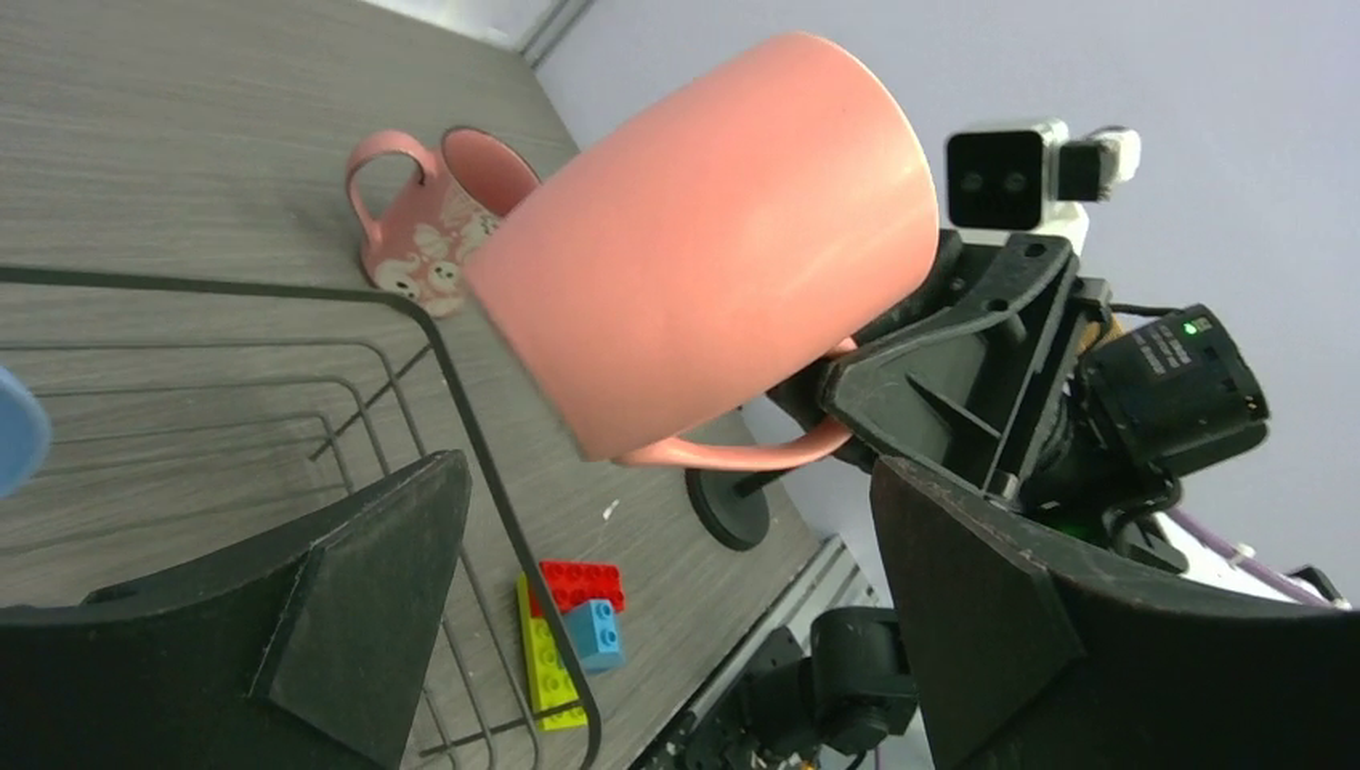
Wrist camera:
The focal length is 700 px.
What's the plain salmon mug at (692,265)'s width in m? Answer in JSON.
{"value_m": 0.099}

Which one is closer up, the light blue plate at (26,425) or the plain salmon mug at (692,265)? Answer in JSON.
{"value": "plain salmon mug"}

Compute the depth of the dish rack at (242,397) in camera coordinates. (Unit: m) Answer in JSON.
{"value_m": 0.387}

